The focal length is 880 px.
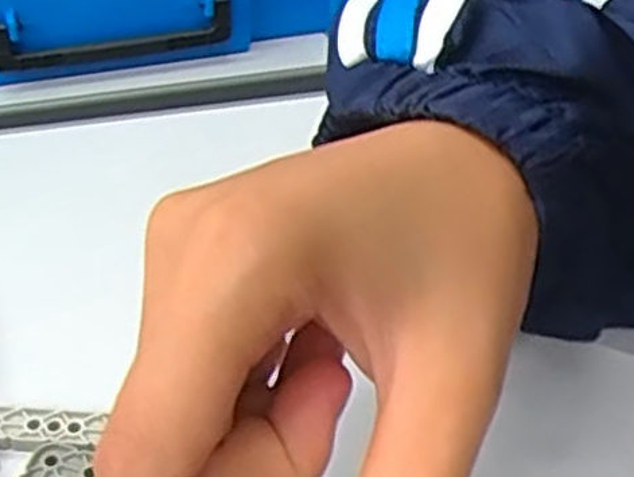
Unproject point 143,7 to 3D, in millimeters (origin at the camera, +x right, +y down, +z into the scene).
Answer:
(-85, -113, 419)

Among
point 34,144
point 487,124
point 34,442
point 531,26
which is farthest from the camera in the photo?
point 34,144

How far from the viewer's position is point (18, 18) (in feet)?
1.320

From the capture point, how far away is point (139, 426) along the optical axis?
0.148 metres

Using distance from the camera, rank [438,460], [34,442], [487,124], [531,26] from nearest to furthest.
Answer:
[438,460] → [487,124] → [531,26] → [34,442]

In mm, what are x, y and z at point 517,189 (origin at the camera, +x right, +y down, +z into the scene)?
(44, -11, 198)

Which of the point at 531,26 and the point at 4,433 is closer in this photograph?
the point at 531,26

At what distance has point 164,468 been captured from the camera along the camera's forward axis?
0.484ft

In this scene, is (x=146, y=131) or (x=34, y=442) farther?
(x=146, y=131)

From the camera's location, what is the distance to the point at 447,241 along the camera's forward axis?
18.1 cm

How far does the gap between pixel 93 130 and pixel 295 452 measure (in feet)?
0.867

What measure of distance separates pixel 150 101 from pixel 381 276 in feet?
0.901

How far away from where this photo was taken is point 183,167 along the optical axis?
0.445 metres

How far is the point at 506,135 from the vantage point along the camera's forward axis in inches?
7.85

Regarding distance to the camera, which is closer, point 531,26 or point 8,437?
point 531,26

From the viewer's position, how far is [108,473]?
150 millimetres

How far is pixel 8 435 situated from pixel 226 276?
0.472 ft

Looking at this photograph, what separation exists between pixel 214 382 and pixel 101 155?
11.54 inches

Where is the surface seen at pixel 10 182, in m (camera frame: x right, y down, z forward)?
(-0.151, -0.027, 0.420)

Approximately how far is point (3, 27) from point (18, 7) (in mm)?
12

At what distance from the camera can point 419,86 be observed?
0.718ft

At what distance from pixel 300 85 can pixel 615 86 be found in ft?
0.747

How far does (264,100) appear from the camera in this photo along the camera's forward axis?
42.6 centimetres
